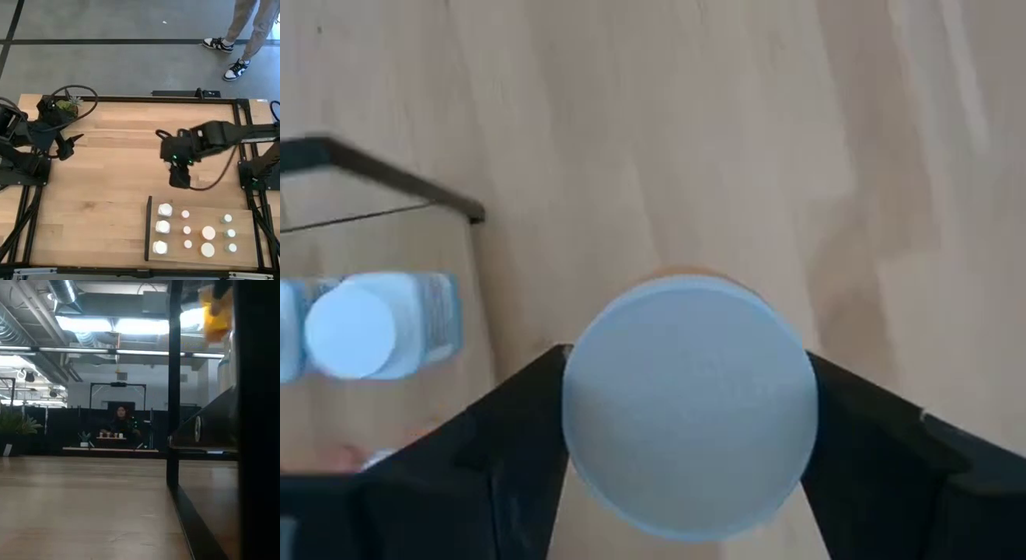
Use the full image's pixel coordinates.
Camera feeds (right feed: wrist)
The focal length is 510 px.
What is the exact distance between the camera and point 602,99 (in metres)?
0.33

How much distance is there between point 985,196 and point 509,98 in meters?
0.33

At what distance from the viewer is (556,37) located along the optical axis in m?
0.33

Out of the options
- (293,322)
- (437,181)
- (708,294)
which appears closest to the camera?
(708,294)

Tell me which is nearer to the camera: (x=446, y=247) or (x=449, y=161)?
(x=446, y=247)

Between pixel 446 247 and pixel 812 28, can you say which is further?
pixel 812 28

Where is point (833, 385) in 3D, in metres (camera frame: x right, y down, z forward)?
(0.029, 0.017, 0.083)

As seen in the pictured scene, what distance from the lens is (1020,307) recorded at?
0.35 metres

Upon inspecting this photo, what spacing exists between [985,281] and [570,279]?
0.917 feet

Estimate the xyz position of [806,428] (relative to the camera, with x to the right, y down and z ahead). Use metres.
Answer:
(0.026, 0.025, 0.088)

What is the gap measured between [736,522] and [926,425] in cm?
3.7

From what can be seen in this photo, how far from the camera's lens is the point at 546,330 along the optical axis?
337 millimetres

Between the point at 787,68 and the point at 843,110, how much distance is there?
0.05 m

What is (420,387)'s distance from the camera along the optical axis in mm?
289

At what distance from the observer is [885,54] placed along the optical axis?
1.124ft

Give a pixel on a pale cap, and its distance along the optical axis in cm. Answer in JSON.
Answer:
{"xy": [690, 407], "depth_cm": 8.7}

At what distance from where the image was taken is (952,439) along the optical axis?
2.60 inches

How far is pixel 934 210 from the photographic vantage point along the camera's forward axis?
1.139 ft
